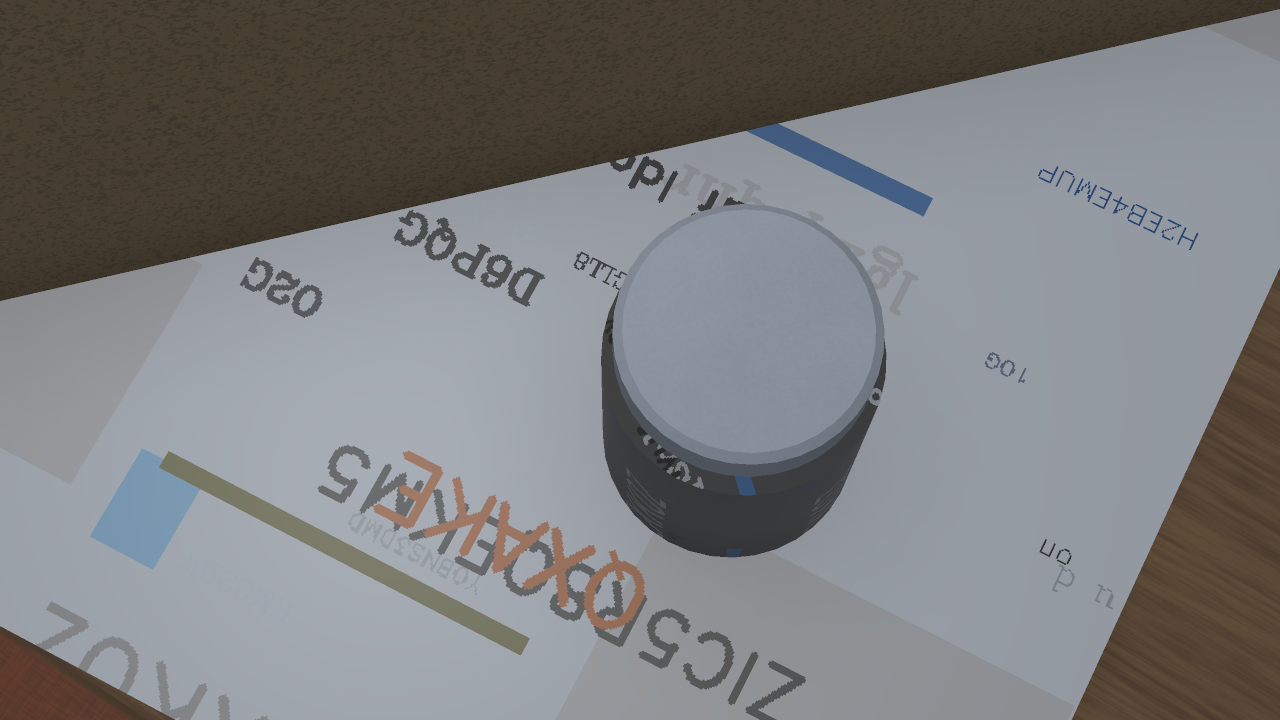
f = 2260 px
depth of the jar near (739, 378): 46.8 centimetres
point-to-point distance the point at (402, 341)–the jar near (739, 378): 12.9 centimetres
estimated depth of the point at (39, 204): 51.9 centimetres
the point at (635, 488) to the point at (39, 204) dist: 15.2 centimetres
